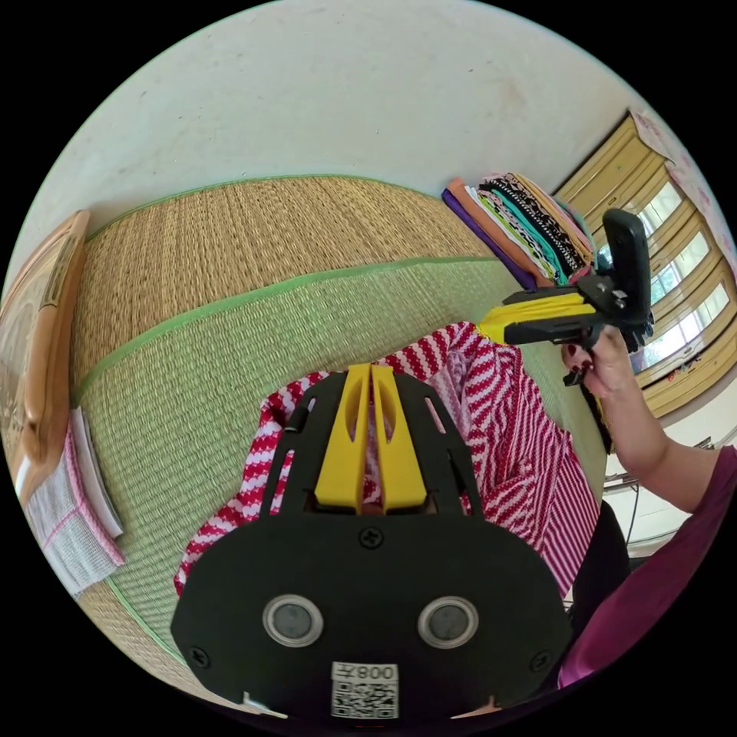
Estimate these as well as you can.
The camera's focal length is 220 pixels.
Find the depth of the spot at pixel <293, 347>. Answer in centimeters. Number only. 23.9
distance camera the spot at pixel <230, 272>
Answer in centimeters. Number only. 23.8
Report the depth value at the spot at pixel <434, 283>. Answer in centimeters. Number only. 40.0
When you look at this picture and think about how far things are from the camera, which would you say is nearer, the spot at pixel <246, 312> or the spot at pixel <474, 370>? spot at pixel <246, 312>
